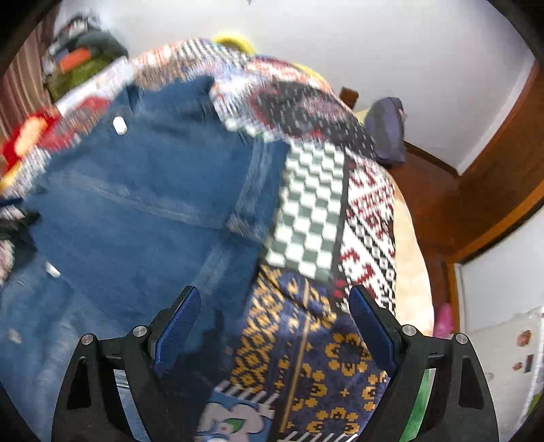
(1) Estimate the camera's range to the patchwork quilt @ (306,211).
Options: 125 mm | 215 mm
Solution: 215 mm
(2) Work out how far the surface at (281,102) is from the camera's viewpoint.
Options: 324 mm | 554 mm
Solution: 324 mm
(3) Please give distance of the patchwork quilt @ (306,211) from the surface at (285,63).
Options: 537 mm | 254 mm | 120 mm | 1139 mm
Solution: 537 mm
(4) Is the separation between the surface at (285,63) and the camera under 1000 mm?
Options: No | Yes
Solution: Yes
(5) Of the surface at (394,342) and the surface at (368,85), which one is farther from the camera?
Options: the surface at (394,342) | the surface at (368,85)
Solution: the surface at (368,85)
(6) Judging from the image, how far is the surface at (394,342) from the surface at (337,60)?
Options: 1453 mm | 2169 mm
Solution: 1453 mm
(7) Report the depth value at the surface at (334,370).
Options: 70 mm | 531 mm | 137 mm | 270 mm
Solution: 137 mm
